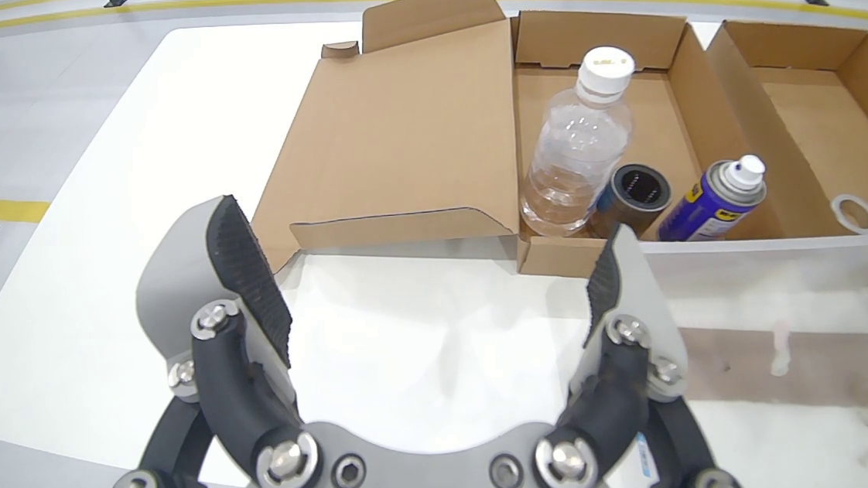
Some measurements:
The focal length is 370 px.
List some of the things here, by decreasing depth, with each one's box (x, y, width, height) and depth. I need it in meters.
1. black cylindrical can: [589, 164, 83, 74]; 0.325 m
2. blue spray can: [658, 155, 109, 86]; 0.271 m
3. clear plastic bottle: [521, 47, 113, 189]; 0.255 m

